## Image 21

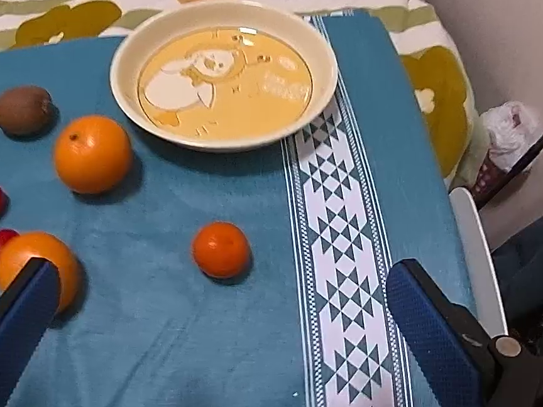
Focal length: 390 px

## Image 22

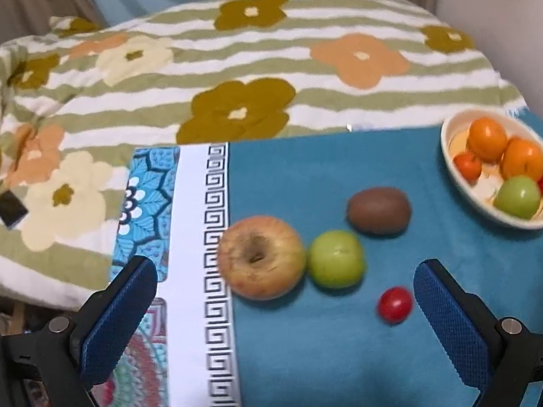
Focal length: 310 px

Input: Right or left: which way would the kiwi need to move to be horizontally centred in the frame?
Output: Left
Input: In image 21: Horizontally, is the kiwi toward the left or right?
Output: Left
